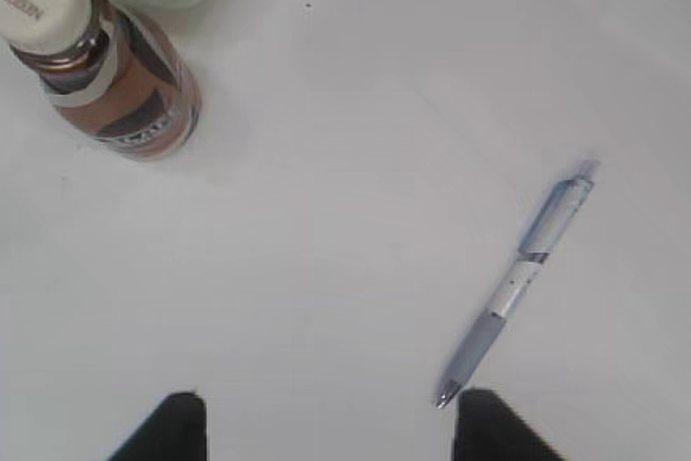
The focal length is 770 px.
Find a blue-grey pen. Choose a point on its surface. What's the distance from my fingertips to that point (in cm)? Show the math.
Where the fingertips would meet: pixel (330, 447), depth ≈ 12.0 cm
Blue-grey pen: pixel (568, 196), depth ≈ 39.6 cm
Ahead = object depth - fingertip depth = 39.6 - 12.0 = 27.6 cm
Right of the fingertips ≈ 12.6 cm
Down from the fingertips ≈ -5.5 cm
Distance = √(ahead² + right² + down²) = √(27.6² + 12.6² + (-5.5)²) = 30.8 cm
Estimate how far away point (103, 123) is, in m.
0.326
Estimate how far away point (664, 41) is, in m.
0.407
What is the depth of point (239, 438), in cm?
40.2
